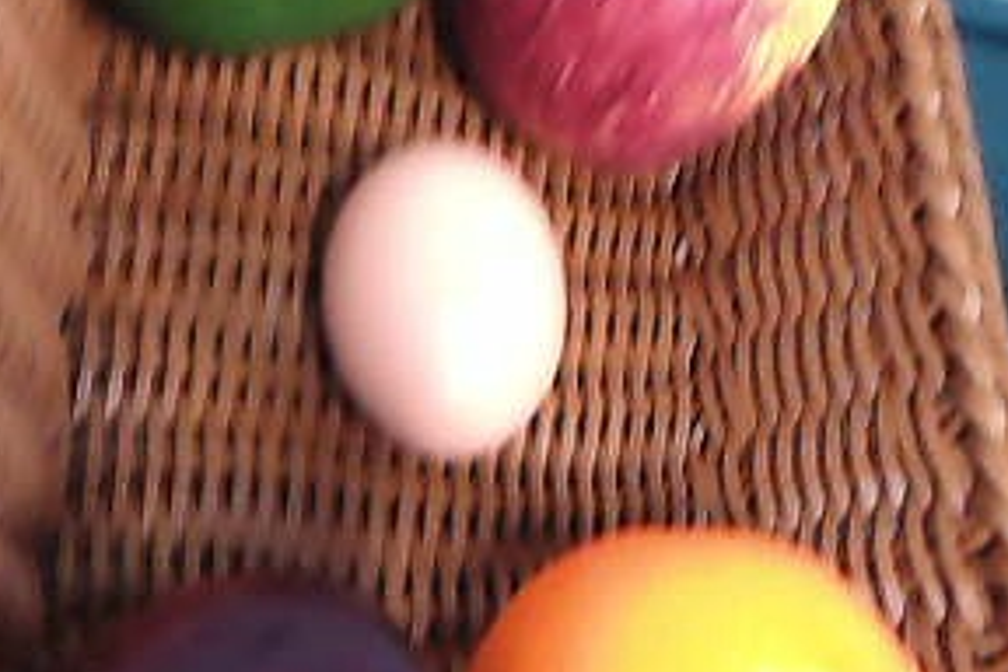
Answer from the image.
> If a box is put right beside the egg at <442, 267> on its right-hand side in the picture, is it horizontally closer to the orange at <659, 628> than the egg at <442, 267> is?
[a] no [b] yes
b
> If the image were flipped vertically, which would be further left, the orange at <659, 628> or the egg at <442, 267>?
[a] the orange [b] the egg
b
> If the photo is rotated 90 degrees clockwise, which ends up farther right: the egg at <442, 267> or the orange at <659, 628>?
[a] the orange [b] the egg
b
